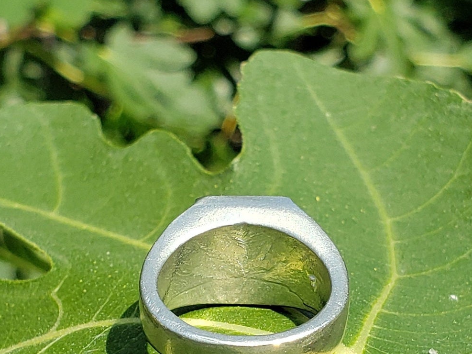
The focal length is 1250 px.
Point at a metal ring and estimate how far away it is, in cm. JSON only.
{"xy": [245, 277], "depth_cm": 15.3}
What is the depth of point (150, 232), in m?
0.159
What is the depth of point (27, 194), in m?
0.168
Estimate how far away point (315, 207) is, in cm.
15.7
